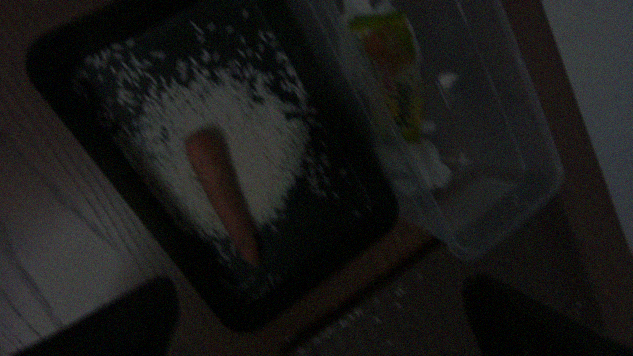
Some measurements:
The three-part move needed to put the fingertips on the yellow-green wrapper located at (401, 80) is 0.08m right, 0.02m up and 0.23m forward.
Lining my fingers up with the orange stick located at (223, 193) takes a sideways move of 0.08m left.
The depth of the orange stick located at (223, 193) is 0.27m.
